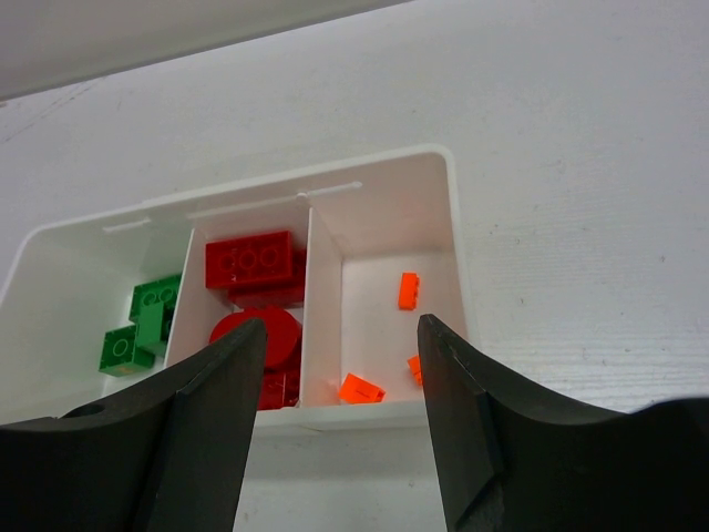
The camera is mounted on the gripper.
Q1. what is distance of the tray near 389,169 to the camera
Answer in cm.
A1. ~25 cm

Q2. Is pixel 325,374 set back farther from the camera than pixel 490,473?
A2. Yep

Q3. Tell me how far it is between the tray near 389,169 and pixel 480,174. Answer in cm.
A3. ~11 cm

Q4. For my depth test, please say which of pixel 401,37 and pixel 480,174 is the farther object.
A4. Pixel 401,37

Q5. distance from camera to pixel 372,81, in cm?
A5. ~41 cm

